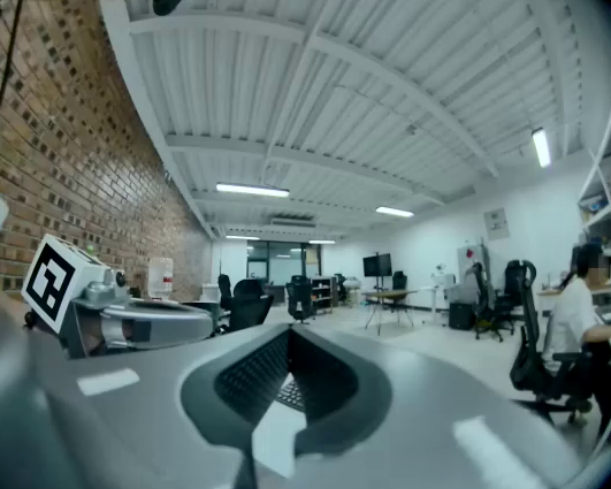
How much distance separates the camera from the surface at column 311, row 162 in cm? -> 235
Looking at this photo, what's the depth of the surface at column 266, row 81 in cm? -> 126
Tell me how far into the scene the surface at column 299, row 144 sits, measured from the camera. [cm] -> 222
